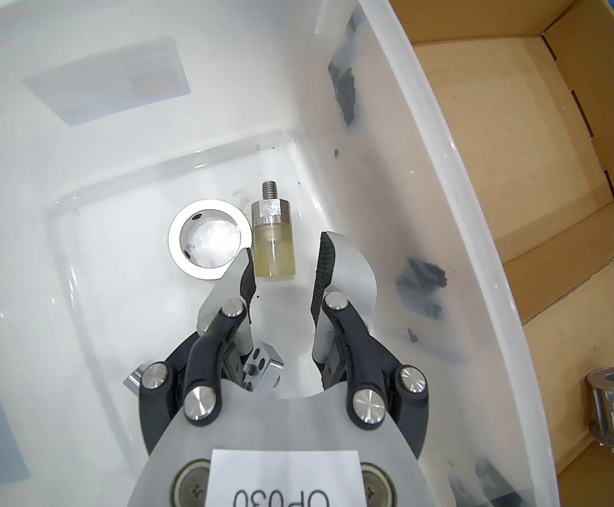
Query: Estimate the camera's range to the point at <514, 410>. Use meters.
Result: 0.073 m
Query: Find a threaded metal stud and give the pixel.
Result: <272, 234>
